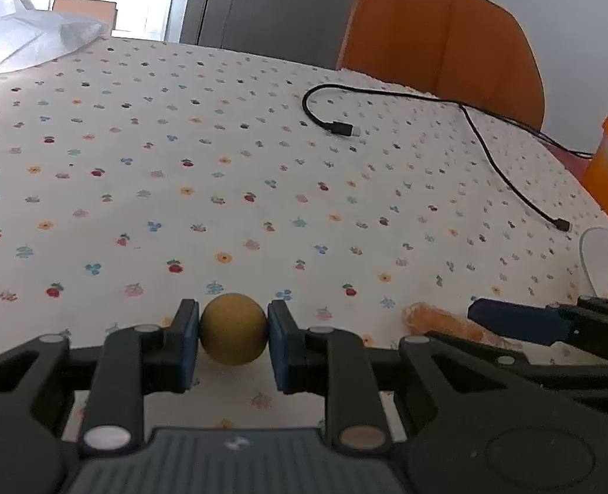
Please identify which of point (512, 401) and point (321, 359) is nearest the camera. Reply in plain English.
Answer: Looks like point (512, 401).
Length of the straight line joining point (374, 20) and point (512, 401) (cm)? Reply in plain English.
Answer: Straight line: 65.7 centimeters.
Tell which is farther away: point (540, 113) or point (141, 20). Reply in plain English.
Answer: It would be point (141, 20).
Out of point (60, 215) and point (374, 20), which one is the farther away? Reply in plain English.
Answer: Point (374, 20).
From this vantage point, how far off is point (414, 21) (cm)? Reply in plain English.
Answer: Point (414, 21) sits about 65.7 centimeters away.
